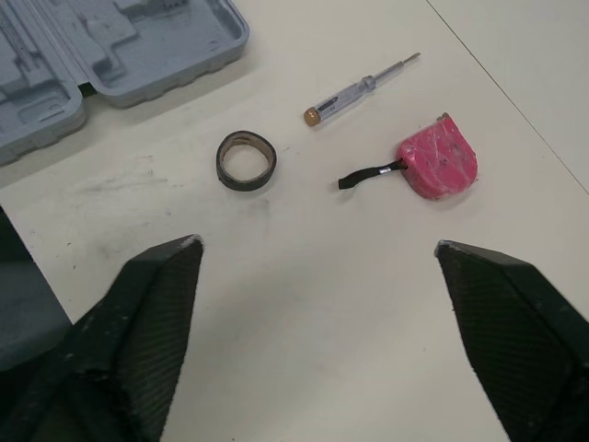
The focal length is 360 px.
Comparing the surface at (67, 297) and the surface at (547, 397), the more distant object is the surface at (67, 297).
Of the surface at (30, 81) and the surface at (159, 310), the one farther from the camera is the surface at (30, 81).
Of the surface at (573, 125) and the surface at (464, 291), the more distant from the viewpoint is the surface at (573, 125).
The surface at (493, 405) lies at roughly 7.8 cm from the camera.
